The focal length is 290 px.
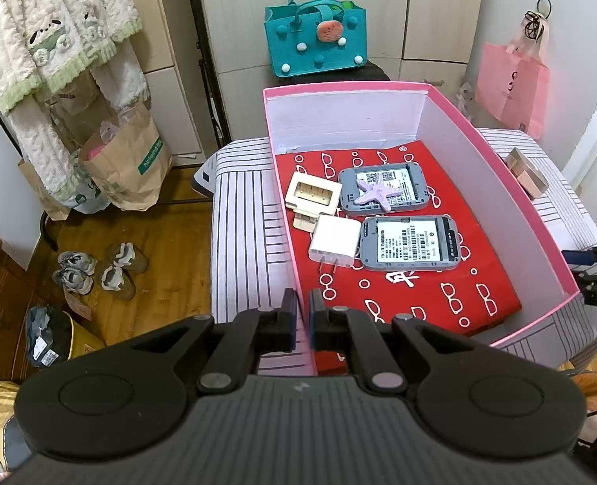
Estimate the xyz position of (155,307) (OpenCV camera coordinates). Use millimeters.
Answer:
(-526, 244, 969)

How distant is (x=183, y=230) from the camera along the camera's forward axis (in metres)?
1.15

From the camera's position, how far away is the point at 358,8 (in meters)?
0.62

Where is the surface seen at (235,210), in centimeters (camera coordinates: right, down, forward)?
(-7.2, -3.7, 33.0)

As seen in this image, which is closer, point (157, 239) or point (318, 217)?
point (318, 217)

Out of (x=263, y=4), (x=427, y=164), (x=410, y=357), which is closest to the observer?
(x=410, y=357)

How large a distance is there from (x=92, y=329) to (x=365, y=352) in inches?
47.96

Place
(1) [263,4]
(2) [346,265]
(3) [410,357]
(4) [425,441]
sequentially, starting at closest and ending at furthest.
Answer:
(4) [425,441] → (3) [410,357] → (2) [346,265] → (1) [263,4]

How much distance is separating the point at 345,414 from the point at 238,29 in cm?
103.4

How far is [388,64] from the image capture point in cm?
94.4

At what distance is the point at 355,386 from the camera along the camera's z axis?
5.9 centimetres

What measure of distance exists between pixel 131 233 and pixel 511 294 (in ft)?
4.39

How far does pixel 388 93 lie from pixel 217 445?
0.35m

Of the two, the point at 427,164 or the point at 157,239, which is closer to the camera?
the point at 427,164

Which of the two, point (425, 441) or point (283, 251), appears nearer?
point (425, 441)

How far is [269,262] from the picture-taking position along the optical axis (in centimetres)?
28.9

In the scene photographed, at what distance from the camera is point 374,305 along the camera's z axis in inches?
9.65

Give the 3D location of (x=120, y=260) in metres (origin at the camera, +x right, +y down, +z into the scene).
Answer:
(-0.712, 0.080, 1.015)

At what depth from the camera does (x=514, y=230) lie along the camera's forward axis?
21.3cm

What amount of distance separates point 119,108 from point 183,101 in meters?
0.28

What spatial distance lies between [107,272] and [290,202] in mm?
1027

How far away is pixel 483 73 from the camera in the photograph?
0.78 meters

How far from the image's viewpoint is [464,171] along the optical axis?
0.904ft
